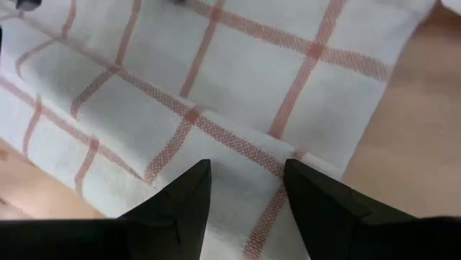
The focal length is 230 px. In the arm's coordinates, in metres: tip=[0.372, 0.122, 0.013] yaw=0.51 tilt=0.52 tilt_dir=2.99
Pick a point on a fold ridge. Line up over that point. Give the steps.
Fold ridge: pixel (238, 141)
Where the gripper would land: (253, 169)
Offset right in the image ≈ -0.009 m
Offset up in the image ≈ 0.013 m
Image right, in the arm's axes = (cos(yaw), sin(yaw)) = (cos(0.51), sin(0.51)) = (0.873, 0.488)
Image up, in the arm's axes = (-sin(yaw), cos(yaw)) = (-0.488, 0.873)
Move = offset right * image right + offset up * image up = -0.009 * (0.873, 0.488) + 0.013 * (-0.488, 0.873) = (-0.014, 0.007) m
Goal = tip + move = (0.372, 0.122) + (-0.014, 0.007) = (0.358, 0.129) m
Distance to move = sqrt((-0.014)^2 + 0.007^2) = 0.016 m
Lined up before moving (within 0.02 m)? 0.016 < 0.02, so yes
